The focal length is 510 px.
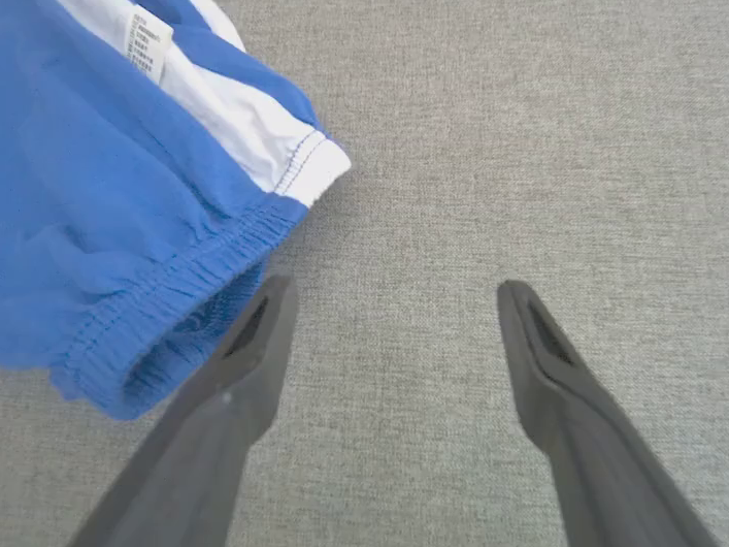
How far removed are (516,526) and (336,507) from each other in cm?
5.4

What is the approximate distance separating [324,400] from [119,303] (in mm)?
71

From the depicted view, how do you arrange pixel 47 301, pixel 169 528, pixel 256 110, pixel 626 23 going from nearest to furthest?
pixel 169 528
pixel 47 301
pixel 256 110
pixel 626 23

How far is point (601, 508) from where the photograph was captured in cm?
6.3

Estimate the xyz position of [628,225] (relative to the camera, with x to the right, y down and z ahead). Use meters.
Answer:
(0.091, -0.016, 0.172)

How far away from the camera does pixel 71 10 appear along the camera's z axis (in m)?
0.215

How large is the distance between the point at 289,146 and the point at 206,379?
4.15 inches

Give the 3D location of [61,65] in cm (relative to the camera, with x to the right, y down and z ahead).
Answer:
(-11.9, -8.1, 19.7)

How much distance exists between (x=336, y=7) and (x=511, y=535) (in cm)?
21.5

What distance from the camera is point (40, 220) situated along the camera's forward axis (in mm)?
168

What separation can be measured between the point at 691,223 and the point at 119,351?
0.596ft

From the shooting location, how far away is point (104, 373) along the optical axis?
0.435 ft

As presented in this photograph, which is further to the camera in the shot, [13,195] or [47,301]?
[13,195]

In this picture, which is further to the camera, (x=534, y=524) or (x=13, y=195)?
(x=13, y=195)

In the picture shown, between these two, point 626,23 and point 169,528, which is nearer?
point 169,528

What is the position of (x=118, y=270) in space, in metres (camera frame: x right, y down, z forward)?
(-0.069, -0.001, 0.145)

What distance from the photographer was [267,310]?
0.316 feet

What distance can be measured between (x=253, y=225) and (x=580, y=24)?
157 millimetres

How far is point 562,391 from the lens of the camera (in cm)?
7.8

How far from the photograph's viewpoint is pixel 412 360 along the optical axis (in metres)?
0.171

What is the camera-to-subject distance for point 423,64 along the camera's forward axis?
8.05 inches

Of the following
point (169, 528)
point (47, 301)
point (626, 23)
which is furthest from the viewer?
point (626, 23)

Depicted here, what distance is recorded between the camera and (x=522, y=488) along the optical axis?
15.6cm
